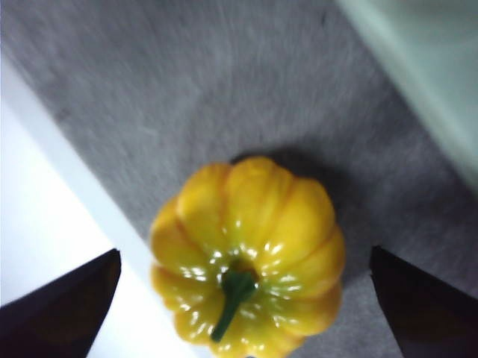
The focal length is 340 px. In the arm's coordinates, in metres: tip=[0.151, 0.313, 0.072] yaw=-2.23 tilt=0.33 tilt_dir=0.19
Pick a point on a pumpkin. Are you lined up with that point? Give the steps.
Pumpkin: at (251, 257)
Going straight down, the gripper lands at: (247, 258)
Error right in the picture ~ 0.002 m
Error up in the picture ~ 0.002 m
Picture right, in the arm's axes = (cos(yaw), sin(yaw)) = (cos(-2.23), sin(-2.23)) = (-0.612, -0.790)
Picture up, in the arm's axes = (-sin(yaw), cos(yaw)) = (0.790, -0.612)
Move = error right * picture right + error up * picture up = 0.002 * (-0.612, -0.790) + 0.002 * (0.790, -0.612) = (0.000, -0.003) m
New position = tip + move = (0.151, 0.313) + (0.000, -0.003) = (0.151, 0.310) m
Length of the move = sqrt(0.000**2 + (-0.003)**2) = 0.003 m
Lined up (within 0.02 m)? 0.003 < 0.02, so yes
